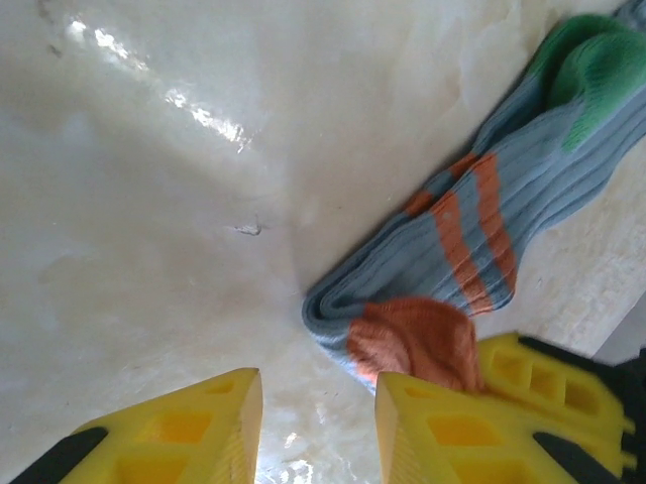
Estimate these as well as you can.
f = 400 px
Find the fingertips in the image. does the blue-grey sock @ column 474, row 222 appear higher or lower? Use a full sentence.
The blue-grey sock @ column 474, row 222 is higher in the image.
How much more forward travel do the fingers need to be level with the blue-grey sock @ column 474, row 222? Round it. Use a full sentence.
Projected onto the approach axis, the distance from the fingertips to the blue-grey sock @ column 474, row 222 comes to 0.07m.
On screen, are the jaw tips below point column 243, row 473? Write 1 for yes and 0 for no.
0.
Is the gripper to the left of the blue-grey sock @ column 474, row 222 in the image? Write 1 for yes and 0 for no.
1
